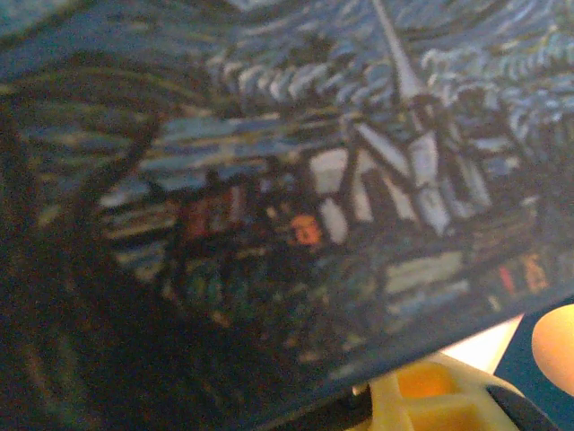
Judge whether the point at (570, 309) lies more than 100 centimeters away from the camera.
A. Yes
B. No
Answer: B. No
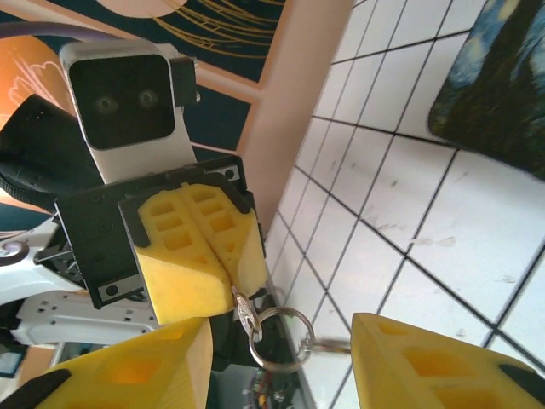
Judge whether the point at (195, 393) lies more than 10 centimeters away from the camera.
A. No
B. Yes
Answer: A. No
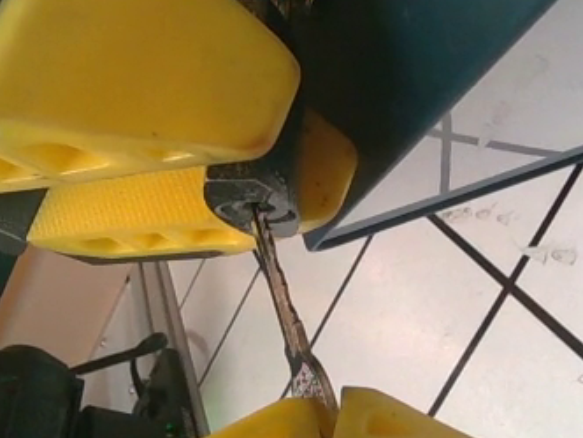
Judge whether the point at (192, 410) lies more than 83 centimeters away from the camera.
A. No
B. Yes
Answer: A. No
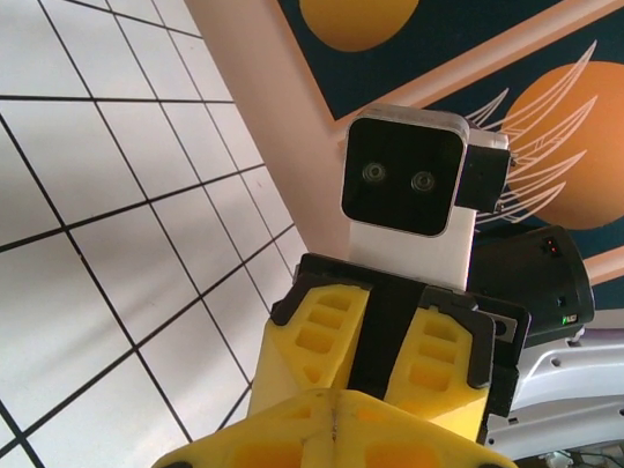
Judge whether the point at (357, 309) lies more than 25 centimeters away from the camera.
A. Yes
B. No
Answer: B. No
